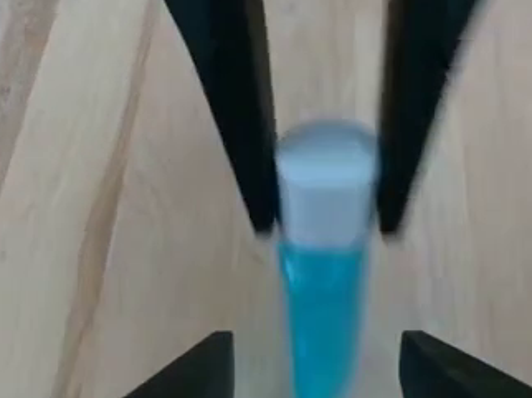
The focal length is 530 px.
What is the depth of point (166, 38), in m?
0.243
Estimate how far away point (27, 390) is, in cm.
18.1
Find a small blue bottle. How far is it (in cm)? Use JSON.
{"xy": [326, 151], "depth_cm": 10.9}
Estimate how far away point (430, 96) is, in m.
0.100
